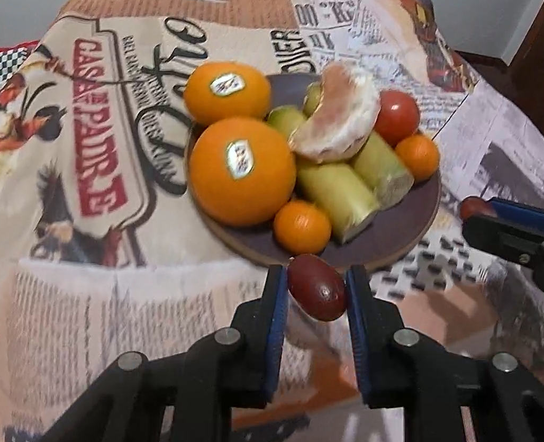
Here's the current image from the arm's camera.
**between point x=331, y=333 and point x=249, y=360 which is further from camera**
point x=331, y=333

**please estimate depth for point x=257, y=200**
approx. 7.0 in

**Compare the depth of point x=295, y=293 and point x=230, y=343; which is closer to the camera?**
point x=230, y=343

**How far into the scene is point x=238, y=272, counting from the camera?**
approx. 7.7 in

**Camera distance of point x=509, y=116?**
approx. 12.8 in

